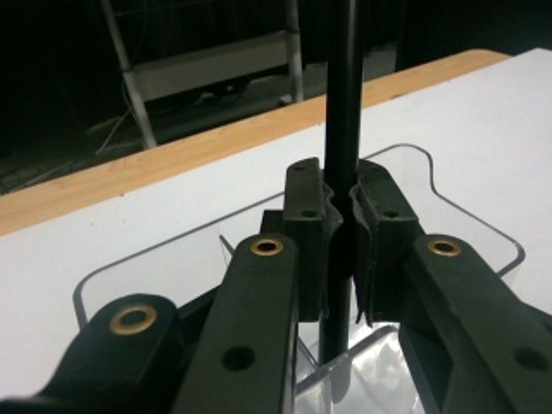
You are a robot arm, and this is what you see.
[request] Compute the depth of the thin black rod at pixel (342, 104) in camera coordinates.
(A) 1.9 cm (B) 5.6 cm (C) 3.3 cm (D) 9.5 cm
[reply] (D) 9.5 cm
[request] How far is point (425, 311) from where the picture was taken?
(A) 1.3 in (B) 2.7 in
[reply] (B) 2.7 in
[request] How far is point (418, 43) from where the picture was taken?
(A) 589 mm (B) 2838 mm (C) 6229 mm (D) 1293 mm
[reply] (D) 1293 mm
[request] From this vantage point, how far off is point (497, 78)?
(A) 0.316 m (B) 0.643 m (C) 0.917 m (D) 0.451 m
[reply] (D) 0.451 m
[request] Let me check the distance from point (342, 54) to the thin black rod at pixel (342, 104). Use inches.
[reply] 0.5 in
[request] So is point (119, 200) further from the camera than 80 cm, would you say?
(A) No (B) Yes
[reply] (A) No
